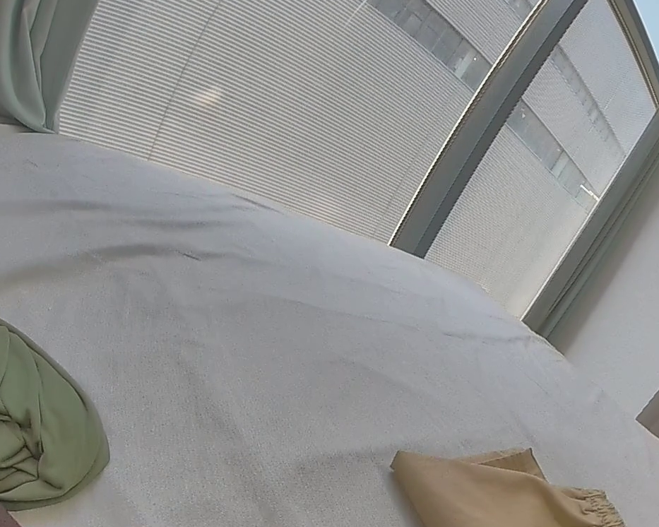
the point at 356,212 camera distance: 1500 mm
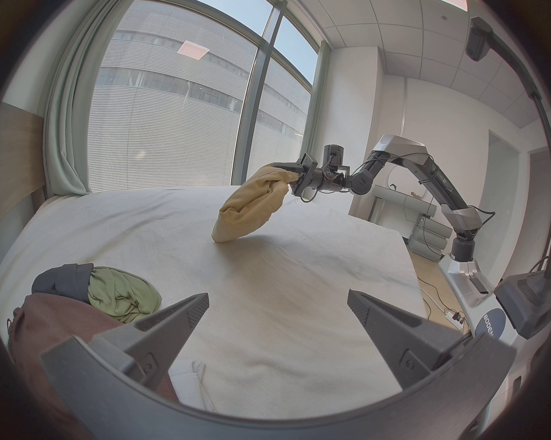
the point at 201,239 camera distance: 404 mm
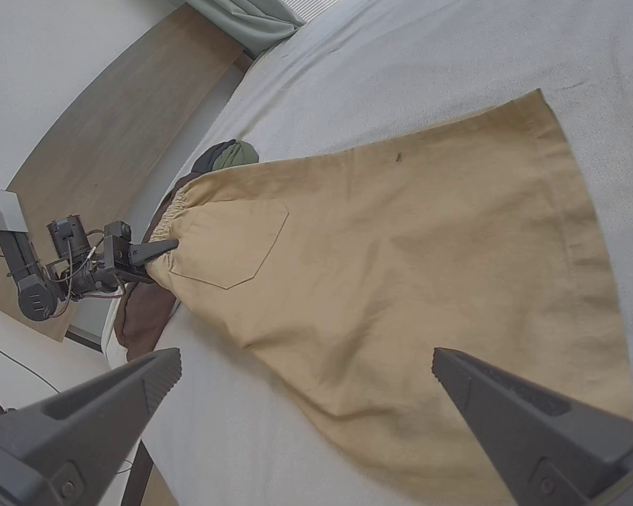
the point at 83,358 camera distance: 698 mm
